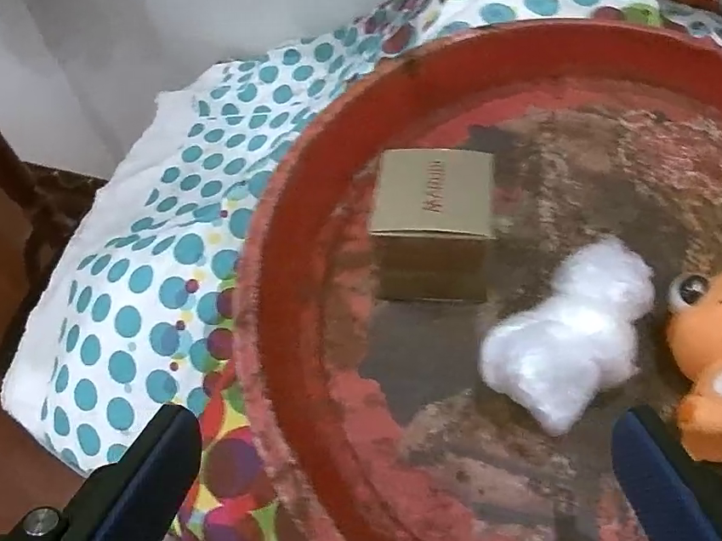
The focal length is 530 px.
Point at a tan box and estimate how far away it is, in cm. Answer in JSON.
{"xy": [434, 197], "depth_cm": 19.0}
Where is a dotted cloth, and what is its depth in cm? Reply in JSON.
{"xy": [141, 304], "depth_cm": 35.5}
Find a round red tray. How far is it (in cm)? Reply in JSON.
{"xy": [495, 539], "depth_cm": 15.7}
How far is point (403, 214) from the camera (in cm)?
18.7
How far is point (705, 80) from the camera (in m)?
0.267
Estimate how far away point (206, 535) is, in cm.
16.8
